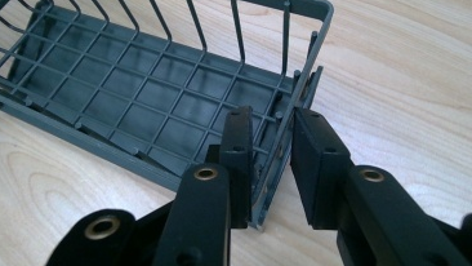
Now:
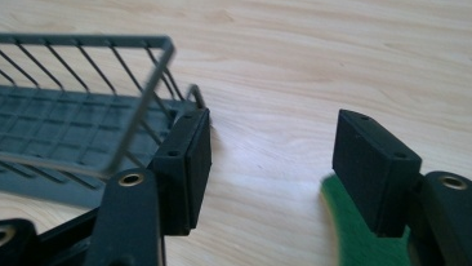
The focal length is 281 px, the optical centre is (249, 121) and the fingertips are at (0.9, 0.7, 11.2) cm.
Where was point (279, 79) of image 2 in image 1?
[402, 91]
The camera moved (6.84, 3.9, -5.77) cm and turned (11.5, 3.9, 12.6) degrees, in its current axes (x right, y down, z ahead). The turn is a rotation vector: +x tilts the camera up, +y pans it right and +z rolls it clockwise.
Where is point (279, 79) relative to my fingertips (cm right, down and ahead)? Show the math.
Same point in image 1: (402, 91)
Lens distortion: small
Without the rotation = (402, 91) rotated by (-11.5, -3.9, -12.6) degrees = (373, 118)
Shift in x = 373 - 279 = 94 px
Pixels from centre = 373 - 249 = 124 px
Depth = (focal length × move right - pixels from centre × move ahead) / shift = (281 × 6.84 - 124 × (-5.77)) / 94 = (1922.04 - (-715.48)) / 94 = 2637.52 / 94 = 28.1 cm
Right of the camera = (x - centre x) × depth / focal length = (279 - 249) × 28.1 / 281 = 3.0 cm
Down from the camera = (y - centre y) × depth / focal length = (79 - 121) × 28.1 / 281 = -4.2 cm
Offset = (right, down, depth) - fingertips = (3.0, -4.2, 28.1) - (0.9, 0.7, 11.2) = (2.1, -4.9, 16.9) cm
Between the fingers? no
